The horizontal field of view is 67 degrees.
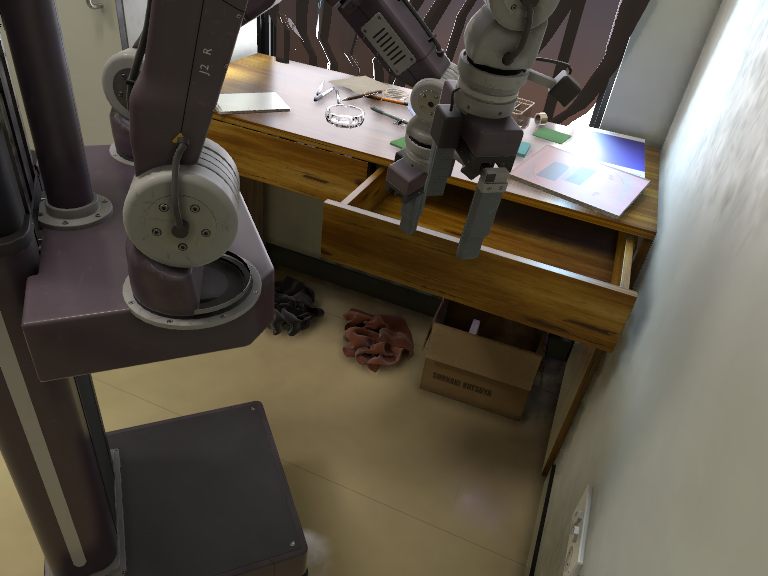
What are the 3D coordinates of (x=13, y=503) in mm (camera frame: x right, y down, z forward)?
(-844, 491, 1323)

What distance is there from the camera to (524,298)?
1037 millimetres

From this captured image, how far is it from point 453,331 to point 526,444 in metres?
0.38

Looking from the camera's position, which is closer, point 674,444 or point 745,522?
point 745,522

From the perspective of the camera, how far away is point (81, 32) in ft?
4.37

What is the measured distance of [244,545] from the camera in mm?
1053

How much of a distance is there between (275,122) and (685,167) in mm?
865

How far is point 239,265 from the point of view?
26.92 inches

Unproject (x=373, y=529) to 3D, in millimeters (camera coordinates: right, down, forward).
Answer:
(-25, 570, 1371)

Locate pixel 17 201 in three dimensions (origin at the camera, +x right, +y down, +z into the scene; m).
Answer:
(-0.393, -0.093, 0.624)

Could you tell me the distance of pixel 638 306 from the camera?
1.06 metres

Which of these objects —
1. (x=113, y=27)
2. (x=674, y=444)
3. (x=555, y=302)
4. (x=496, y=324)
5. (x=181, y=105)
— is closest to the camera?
(x=181, y=105)

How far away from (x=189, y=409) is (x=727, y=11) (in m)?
1.58

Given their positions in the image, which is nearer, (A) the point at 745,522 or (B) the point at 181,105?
(A) the point at 745,522

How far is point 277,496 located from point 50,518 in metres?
0.41

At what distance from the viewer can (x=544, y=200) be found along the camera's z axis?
1165 mm

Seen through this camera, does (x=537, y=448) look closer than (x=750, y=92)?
No

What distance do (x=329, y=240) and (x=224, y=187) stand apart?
59.6cm

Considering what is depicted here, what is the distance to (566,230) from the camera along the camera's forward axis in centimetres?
130.4

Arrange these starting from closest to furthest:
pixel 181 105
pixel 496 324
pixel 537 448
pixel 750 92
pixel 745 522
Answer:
pixel 745 522, pixel 181 105, pixel 750 92, pixel 537 448, pixel 496 324

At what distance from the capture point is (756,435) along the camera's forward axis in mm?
413

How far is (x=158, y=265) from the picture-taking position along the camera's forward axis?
1.861 feet

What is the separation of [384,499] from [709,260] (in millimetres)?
1011
